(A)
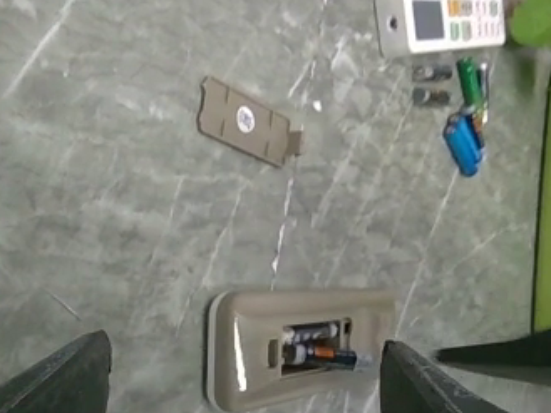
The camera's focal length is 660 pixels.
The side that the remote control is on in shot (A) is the right.
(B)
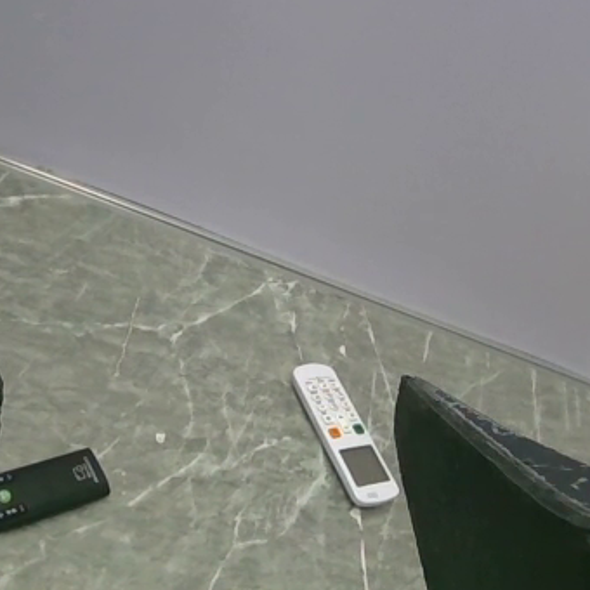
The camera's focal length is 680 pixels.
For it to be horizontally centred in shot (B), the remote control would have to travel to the right.
